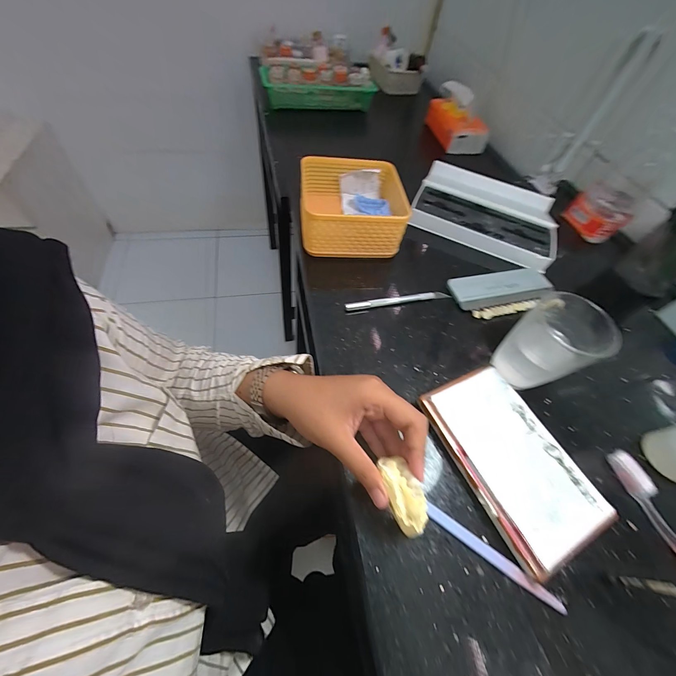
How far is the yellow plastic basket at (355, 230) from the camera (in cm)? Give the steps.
Opposite edges: (299, 207), (411, 207)
Physical span ≈ 15.5 cm
Span in the image = 411 − 299 = 112 px
Focal length ≈ 290 px
Depth = focal length × physical span / span in the image = 290 × 15.5 / 112 = 40.1 cm
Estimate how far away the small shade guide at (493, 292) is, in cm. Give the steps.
Opposite edges: (451, 296), (549, 281)
Physical span ≈ 13.2 cm
Span in the image = √((549 − 451)² + (296 − 281)²) = 99 px
Depth = focal length × physical span / span in the image = 290 × 13.2 / 99 = 38.7 cm
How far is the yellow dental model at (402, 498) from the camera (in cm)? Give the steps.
Opposite edges: (393, 457), (416, 537)
Physical span ≈ 6.0 cm
Span in the image = √((416 − 393)² + (537 − 457)²) = 83 px
Depth = focal length × physical span / span in the image = 290 × 6.0 / 83 = 21.0 cm
